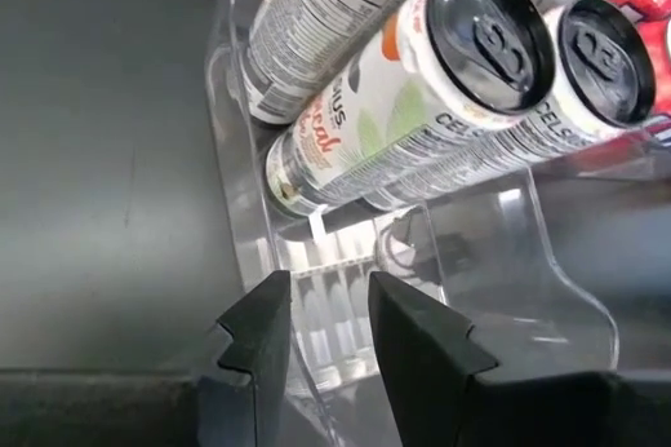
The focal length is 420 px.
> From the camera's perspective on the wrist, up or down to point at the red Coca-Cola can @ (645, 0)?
The gripper should go up.
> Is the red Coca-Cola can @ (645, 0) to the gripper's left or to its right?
I'm going with right.
